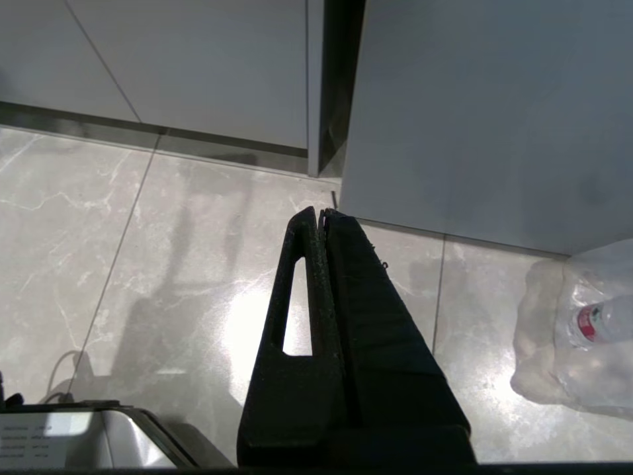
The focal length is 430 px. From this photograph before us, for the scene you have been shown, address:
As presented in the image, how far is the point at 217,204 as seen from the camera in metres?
0.810

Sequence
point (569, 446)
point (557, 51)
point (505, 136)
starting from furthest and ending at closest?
point (569, 446)
point (505, 136)
point (557, 51)

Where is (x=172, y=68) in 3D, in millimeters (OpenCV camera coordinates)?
(-212, -247, 603)

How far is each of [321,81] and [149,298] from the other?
480mm

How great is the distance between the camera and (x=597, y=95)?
16.62 inches

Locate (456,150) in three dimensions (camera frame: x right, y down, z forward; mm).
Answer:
(172, -109, 540)

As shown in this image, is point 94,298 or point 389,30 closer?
point 389,30

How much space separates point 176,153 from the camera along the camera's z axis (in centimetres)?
84.1

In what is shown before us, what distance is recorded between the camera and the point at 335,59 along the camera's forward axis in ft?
1.924

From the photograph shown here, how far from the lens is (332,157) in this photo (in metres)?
0.808

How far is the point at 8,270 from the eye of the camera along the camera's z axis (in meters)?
0.761

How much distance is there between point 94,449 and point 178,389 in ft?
0.785

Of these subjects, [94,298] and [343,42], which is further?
[94,298]

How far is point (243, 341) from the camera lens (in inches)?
28.91

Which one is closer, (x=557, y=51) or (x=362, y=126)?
(x=557, y=51)

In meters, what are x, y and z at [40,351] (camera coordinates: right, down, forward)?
(-0.495, 0.204, 0.719)

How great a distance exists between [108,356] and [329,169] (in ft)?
1.733

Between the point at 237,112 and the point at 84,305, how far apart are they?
1.463 feet

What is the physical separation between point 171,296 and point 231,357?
0.514 feet

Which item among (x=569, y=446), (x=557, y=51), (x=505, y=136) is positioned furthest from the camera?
(x=569, y=446)

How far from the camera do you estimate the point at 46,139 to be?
84.9cm

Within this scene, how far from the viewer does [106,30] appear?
0.554 metres

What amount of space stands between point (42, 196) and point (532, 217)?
2.915ft
